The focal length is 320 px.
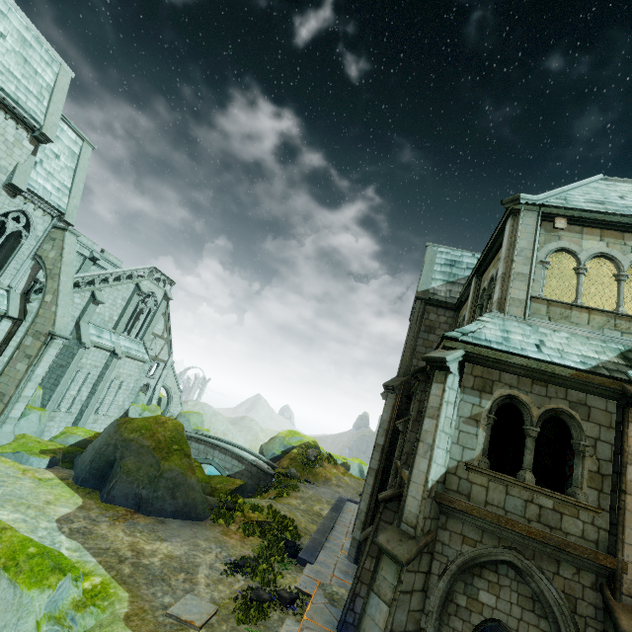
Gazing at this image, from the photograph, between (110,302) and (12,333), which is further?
(110,302)

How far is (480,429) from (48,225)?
24.9 meters

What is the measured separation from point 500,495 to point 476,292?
29.7ft

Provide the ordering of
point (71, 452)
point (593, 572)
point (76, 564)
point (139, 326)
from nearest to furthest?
point (593, 572), point (76, 564), point (71, 452), point (139, 326)

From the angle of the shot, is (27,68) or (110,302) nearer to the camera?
(27,68)

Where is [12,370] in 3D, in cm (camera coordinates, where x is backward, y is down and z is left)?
(-1619, 281, 1556)

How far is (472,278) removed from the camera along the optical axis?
14719 millimetres

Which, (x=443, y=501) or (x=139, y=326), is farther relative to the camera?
(x=139, y=326)

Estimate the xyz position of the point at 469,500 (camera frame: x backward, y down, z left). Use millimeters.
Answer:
(-6965, 4059, -3384)

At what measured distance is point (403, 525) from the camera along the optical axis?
694 cm

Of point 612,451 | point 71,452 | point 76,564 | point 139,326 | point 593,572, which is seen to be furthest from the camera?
point 139,326

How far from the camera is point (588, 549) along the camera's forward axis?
20.2 ft

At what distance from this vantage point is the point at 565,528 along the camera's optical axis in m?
6.50

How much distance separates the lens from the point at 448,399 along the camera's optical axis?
751cm

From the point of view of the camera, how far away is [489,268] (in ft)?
42.9

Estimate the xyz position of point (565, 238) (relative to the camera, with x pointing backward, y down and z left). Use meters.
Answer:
(-9.77, -2.40, -7.71)

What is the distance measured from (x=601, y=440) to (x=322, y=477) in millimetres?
28207

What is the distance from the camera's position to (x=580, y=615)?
19.7ft

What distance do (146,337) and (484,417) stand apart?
29383 mm

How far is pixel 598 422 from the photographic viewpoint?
23.1 ft

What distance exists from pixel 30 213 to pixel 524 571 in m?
26.4

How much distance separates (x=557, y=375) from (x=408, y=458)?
5.10 m

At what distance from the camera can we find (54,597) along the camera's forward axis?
6.87 metres
